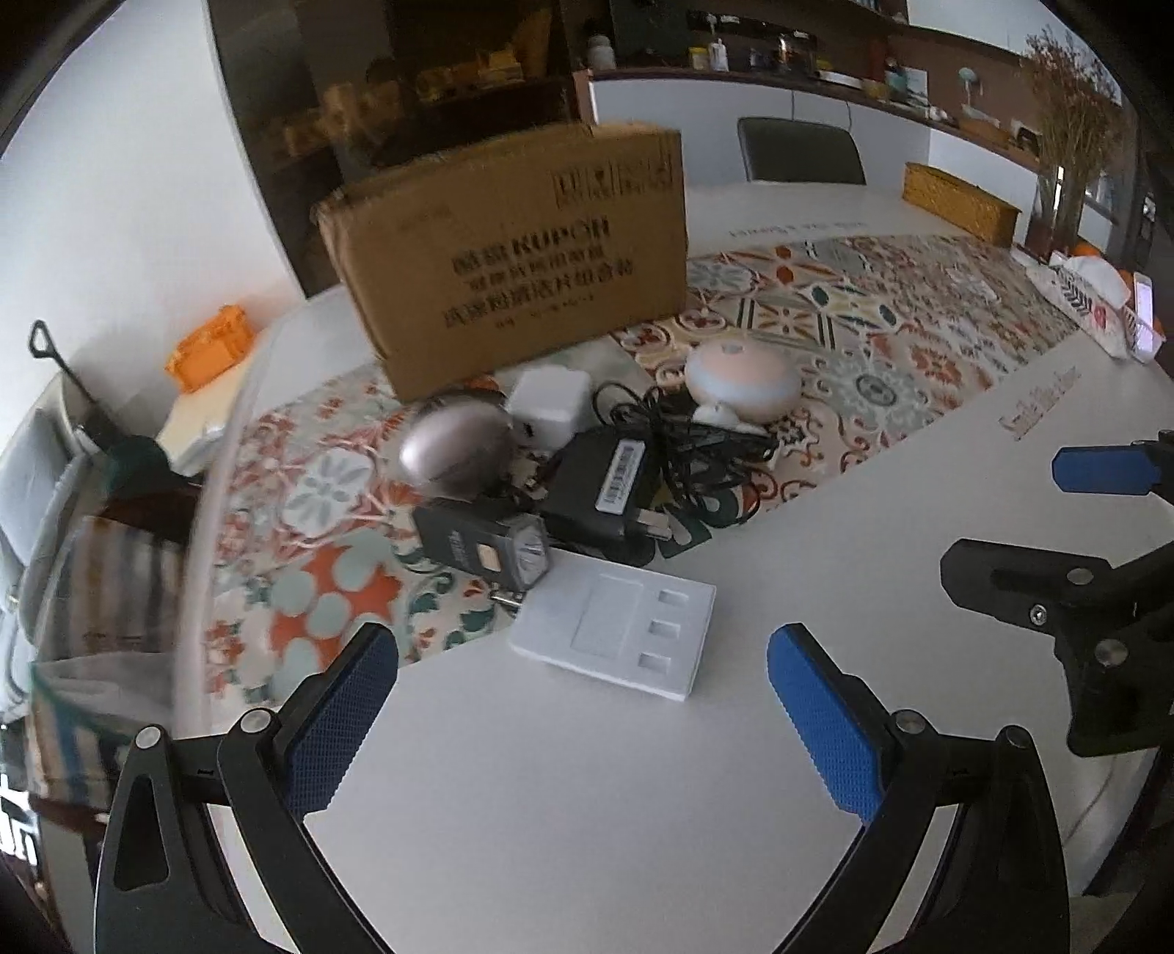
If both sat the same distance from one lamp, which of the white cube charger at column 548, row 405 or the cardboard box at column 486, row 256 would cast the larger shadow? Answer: the cardboard box
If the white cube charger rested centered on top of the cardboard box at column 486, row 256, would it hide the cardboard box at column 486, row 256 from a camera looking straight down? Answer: no
